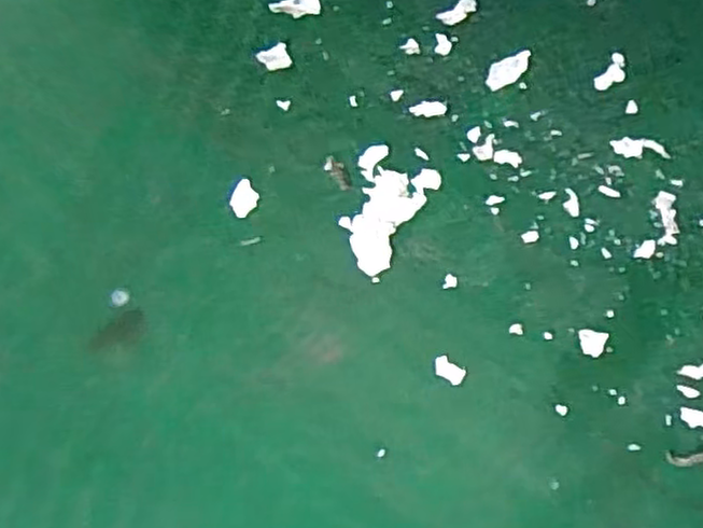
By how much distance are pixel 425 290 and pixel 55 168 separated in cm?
36.6

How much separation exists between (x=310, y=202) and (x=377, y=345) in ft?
0.493

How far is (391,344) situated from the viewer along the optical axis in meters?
0.654

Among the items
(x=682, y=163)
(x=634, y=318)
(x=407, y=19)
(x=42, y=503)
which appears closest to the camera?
(x=42, y=503)

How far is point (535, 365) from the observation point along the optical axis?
642 millimetres

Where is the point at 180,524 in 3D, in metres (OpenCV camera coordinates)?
(-0.130, 0.197, 0.583)

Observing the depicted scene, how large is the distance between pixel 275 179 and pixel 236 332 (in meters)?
0.153

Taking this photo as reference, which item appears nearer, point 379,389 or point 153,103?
point 379,389

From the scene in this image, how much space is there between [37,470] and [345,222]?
329 mm

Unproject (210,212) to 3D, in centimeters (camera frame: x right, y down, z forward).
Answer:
(-12.9, -4.7, 70.7)

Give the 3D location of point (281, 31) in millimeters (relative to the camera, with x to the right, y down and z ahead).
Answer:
(-72, -238, 799)

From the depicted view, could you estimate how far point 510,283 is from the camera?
67.6 centimetres

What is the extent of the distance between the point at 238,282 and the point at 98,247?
0.133 m

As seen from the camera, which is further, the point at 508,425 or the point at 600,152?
the point at 600,152

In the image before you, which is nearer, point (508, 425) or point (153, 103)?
point (508, 425)

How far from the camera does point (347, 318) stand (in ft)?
2.180

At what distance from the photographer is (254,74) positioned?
2.551 feet

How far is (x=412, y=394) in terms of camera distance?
633 millimetres

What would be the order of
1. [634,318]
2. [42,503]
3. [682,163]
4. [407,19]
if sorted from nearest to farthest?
[42,503] → [634,318] → [682,163] → [407,19]

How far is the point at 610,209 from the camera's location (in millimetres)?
706

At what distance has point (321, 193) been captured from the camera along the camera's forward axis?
715mm

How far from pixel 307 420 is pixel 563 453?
8.05 inches

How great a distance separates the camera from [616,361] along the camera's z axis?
643 mm
